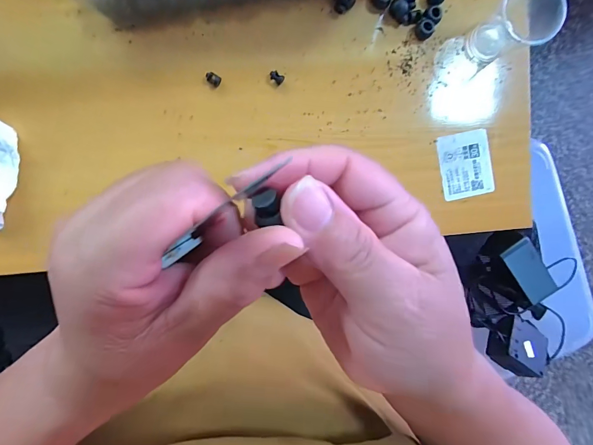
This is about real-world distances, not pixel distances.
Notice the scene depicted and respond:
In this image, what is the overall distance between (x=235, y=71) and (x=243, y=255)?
0.796ft

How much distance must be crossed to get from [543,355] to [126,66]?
696 mm

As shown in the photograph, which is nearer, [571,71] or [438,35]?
[438,35]

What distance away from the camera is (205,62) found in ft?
0.954

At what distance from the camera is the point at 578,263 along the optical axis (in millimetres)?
591

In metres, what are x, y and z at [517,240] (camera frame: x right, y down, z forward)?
(0.329, 0.027, 0.508)

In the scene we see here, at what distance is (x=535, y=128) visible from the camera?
0.865 meters

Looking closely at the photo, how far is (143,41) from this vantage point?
0.939 feet

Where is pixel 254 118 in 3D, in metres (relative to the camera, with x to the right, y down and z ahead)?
(-0.037, -0.092, 0.299)

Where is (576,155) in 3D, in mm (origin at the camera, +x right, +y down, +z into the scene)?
(712, -170, 871)

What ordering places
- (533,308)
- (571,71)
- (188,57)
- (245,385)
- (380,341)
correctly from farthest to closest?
(571,71) → (533,308) → (188,57) → (245,385) → (380,341)

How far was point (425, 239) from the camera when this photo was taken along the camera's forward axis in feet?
0.414

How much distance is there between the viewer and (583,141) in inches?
34.27

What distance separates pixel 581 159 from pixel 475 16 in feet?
2.607

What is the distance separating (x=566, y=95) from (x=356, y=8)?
0.857 m

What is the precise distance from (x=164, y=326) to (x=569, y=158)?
42.54 inches

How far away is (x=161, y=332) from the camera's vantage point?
116 millimetres

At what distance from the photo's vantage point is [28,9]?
0.276 meters

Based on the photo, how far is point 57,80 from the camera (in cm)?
28.8

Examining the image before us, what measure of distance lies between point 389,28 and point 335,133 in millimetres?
105

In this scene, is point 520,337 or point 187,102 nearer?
point 187,102

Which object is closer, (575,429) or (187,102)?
(187,102)

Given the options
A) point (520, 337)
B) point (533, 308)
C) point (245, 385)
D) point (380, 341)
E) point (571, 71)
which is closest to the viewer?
point (380, 341)
